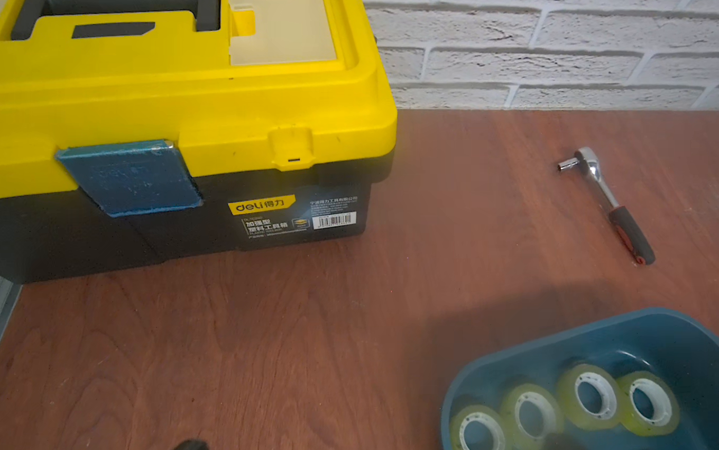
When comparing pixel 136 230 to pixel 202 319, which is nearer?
pixel 136 230

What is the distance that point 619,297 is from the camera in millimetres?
354

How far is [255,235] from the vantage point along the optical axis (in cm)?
34.4

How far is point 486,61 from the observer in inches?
18.34

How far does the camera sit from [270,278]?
359 mm

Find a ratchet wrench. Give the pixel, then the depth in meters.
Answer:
(631, 234), 0.380 meters

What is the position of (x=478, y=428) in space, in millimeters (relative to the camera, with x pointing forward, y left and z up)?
(283, -100, -159)

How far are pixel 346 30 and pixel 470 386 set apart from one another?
276mm

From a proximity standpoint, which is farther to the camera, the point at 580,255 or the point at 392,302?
the point at 580,255

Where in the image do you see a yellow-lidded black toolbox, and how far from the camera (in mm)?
[126, 84], 222 mm

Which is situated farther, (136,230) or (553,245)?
(553,245)

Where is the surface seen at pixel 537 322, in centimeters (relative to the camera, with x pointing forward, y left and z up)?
(34.0, -17.8, -9.1)

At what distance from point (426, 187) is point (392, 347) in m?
0.19

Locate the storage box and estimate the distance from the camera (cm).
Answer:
[647,312], 27.8 cm

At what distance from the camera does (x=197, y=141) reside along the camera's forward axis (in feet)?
0.77

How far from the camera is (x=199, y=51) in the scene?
0.790 ft

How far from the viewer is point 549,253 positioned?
38.3 centimetres

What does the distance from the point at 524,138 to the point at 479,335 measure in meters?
0.27

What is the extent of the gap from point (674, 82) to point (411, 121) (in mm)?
395

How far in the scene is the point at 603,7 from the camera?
42.0cm
